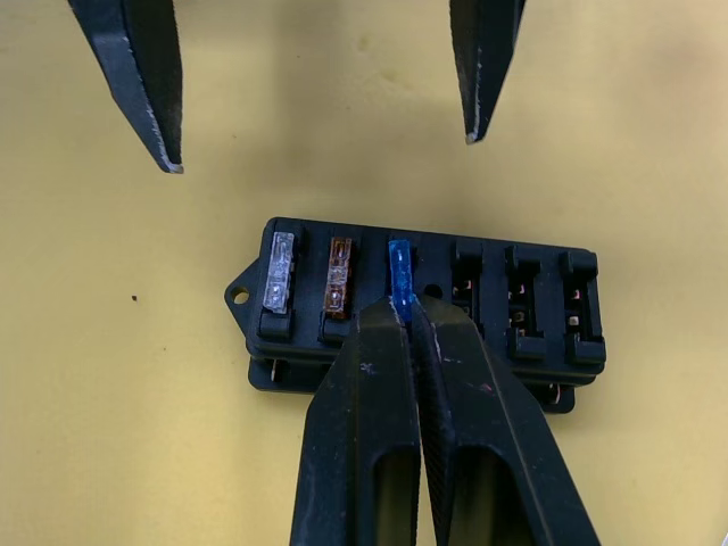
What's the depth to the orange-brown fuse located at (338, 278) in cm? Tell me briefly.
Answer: About 10.8 centimeters from the camera.
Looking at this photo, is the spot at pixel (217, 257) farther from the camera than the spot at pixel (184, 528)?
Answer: Yep
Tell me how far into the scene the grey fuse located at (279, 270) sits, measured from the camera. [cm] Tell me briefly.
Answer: It's about 10.7 centimeters away.
